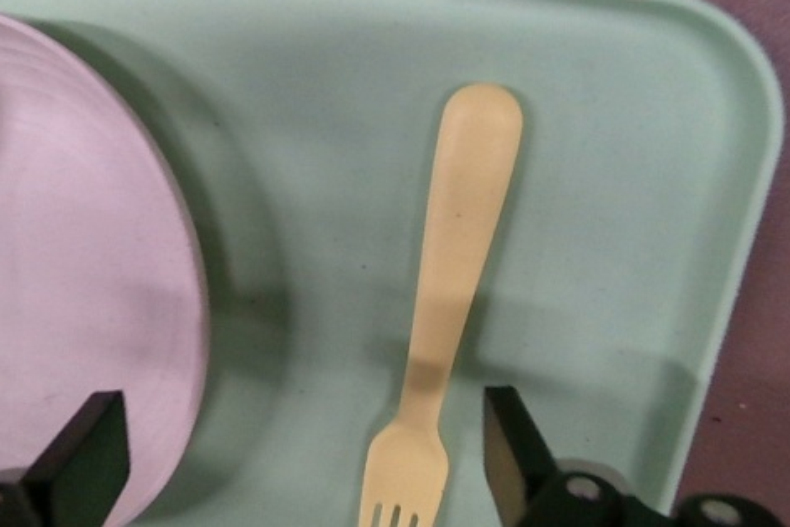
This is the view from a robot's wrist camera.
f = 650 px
The distance from the camera to the fork located at column 446, row 321 is 189 millimeters.
Horizontally, the fork located at column 446, row 321 is offset from the gripper to the right.
